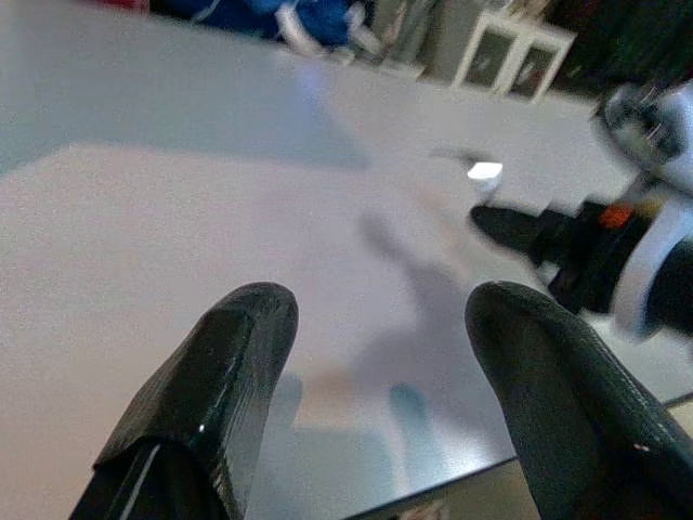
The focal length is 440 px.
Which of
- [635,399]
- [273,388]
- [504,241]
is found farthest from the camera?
[504,241]

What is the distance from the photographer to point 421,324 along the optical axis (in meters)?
0.246

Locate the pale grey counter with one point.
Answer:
[162,217]

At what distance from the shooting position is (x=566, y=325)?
7.3 cm

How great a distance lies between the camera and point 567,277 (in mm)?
232

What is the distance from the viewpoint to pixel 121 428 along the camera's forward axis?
2.40 inches

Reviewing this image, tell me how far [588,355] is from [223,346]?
56 mm

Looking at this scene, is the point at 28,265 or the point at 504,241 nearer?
the point at 28,265

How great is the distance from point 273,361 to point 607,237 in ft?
0.627

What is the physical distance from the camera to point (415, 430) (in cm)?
18.9

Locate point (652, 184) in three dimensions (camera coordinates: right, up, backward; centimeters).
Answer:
(13.5, 3.3, -19.5)

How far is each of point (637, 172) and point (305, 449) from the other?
0.185m

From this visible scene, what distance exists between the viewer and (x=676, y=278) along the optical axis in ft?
0.612

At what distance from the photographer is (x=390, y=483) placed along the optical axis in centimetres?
16.6

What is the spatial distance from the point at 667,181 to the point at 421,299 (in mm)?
134

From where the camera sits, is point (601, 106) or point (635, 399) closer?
point (635, 399)

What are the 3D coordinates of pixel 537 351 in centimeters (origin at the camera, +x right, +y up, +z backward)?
(3.2, -1.6, -7.4)

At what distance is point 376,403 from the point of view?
7.60 inches
